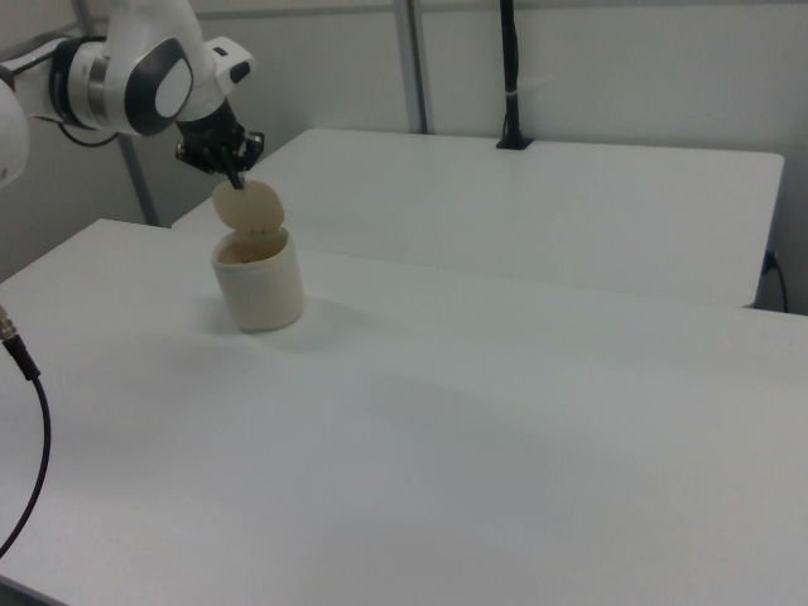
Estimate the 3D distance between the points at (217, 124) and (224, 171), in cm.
11.6
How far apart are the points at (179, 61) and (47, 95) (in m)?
0.150
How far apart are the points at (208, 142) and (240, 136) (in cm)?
4.9
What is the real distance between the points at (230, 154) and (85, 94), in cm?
25.8
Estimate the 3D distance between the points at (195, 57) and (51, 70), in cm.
15.9
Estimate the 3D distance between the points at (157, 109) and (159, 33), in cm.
8.4
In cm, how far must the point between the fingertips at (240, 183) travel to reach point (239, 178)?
2.2
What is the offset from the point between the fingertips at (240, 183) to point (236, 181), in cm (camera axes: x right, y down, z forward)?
-0.1, 0.0, -2.3
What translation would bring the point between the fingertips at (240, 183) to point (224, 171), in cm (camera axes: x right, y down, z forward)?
-1.4, -1.1, -4.5
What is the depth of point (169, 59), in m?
0.848
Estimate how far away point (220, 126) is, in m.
1.007
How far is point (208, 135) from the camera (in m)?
1.008
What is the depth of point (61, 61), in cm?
84.1
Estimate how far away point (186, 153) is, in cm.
108.0
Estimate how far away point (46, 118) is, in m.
0.876
